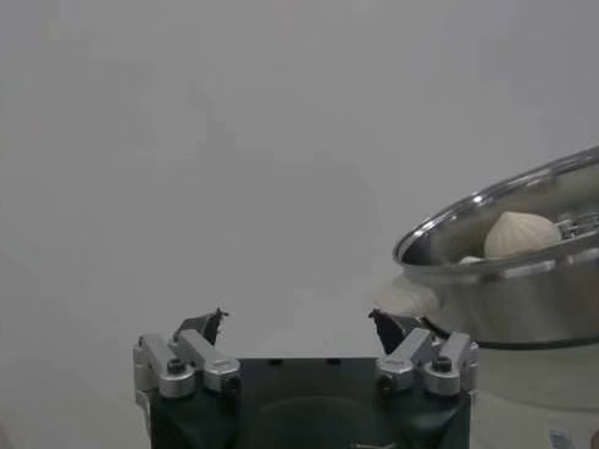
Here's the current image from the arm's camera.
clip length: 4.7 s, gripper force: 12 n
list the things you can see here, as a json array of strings ["robot gripper", "metal pot", "pale bun-shaped item", "plain wall"]
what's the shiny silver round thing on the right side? a metal pot or steamer
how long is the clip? 4.7 s
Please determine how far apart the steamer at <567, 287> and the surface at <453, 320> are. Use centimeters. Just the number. 8.6
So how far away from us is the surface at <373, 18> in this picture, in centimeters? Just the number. 63.3
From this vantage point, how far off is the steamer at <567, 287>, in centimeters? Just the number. 25.7
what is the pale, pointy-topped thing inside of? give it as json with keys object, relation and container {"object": "pale pointy-topped thing", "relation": "in", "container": "metal pot"}
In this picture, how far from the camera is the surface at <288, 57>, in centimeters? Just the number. 62.7
